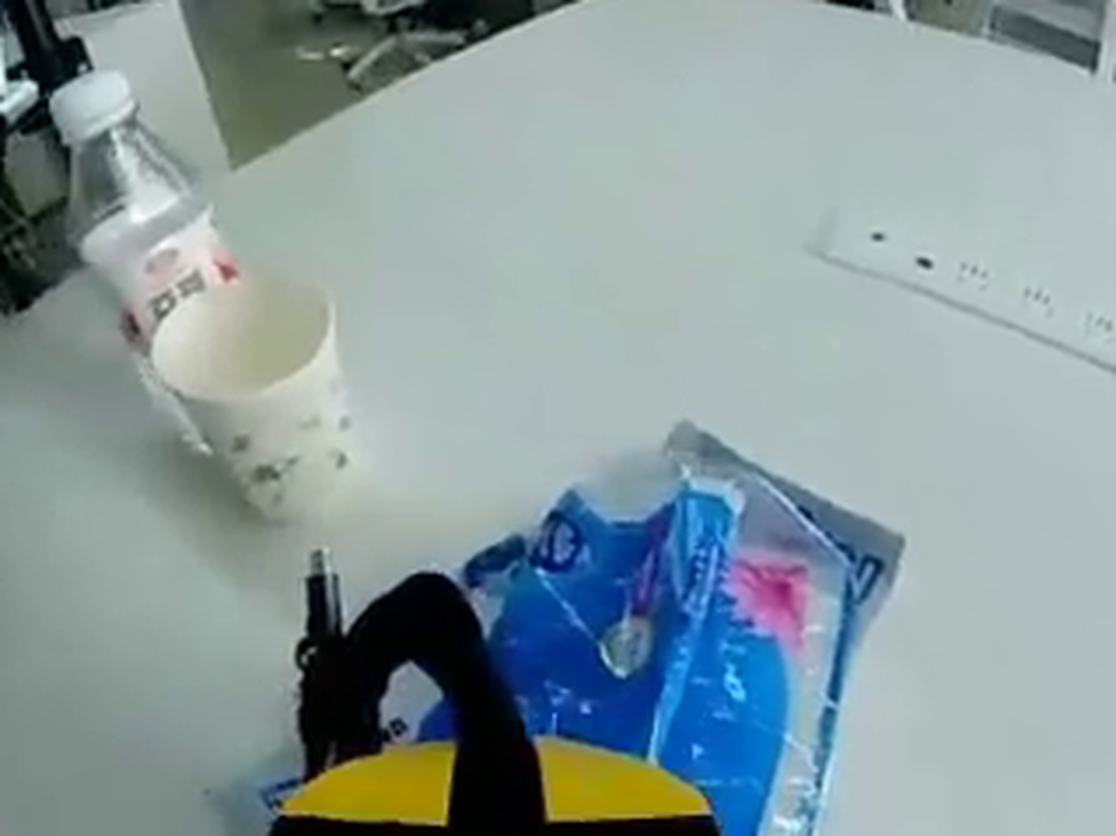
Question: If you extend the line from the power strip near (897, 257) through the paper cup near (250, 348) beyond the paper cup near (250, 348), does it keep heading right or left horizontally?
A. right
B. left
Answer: B. left

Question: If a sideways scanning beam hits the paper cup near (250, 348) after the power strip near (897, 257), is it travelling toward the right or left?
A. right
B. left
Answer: B. left

